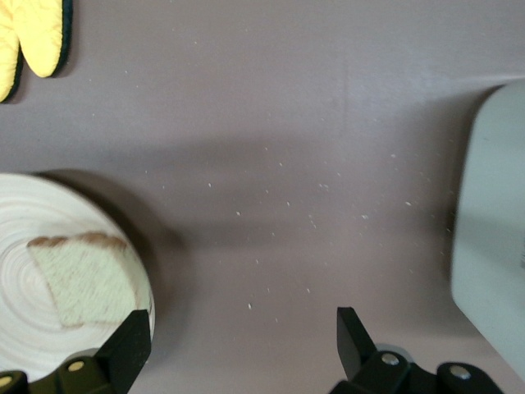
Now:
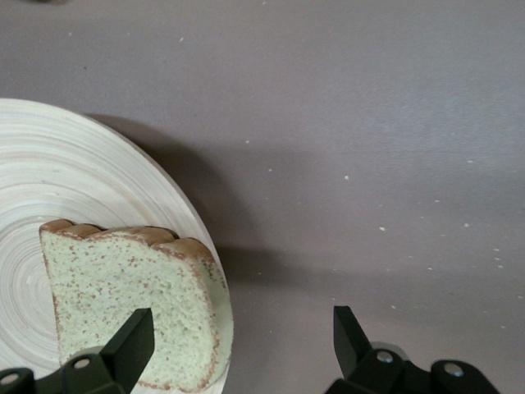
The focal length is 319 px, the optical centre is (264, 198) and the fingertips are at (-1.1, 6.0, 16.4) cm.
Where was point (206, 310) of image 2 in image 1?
[125, 276]
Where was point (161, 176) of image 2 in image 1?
[88, 204]
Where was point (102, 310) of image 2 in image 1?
[77, 285]
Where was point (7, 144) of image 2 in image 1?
out of view
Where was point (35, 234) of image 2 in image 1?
[25, 250]
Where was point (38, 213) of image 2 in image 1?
[24, 236]
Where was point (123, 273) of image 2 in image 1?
[81, 262]
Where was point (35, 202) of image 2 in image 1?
[20, 230]
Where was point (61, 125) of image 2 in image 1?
[22, 184]
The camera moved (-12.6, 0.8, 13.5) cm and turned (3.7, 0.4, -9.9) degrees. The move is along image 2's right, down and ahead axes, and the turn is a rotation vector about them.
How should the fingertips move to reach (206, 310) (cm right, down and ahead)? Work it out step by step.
Match in image 1: (125, 276)
Lens distortion: small
Without the rotation = (125, 276) rotated by (-3.7, -0.4, 9.9) degrees = (107, 272)
Shift in x = 107 − 206 = -99 px
Pixels from centre = 107 − 264 = -157 px
Depth = (focal length × move right − pixels from centre × move ahead) ÷ shift = (319 × (-12.6) − (-157) × 13.5) ÷ (-99) = (-4019.4 − (-2119.5)) ÷ (-99) = -1899.9 ÷ (-99) = 19.2 cm
Right of the camera = (x − centre x) × depth ÷ focal length = (206 − 264) × 19.2 ÷ 319 = -3.5 cm
Down from the camera = (y − centre y) × depth ÷ focal length = (310 − 198) × 19.2 ÷ 319 = 6.7 cm
From the fingertips = (right, down, depth) − fingertips = (-3.5, 6.7, 19.2) − (-1.1, 6.0, 16.4) = (-2.4, 0.7, 2.8) cm
Between the fingers? no
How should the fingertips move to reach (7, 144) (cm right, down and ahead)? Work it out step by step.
Match in image 1: out of view, so can't triangulate
Estimated depth ≈ 21.1 cm
Right of the camera ≈ -17.2 cm
Down from the camera ≈ -3.6 cm
From the fingertips = (right, down, depth) − fingertips = (-17.2, -3.6, 21.1) − (-1.1, 6.0, 16.4) = (-16.1, -9.6, 4.7) cm
Between the fingers? no
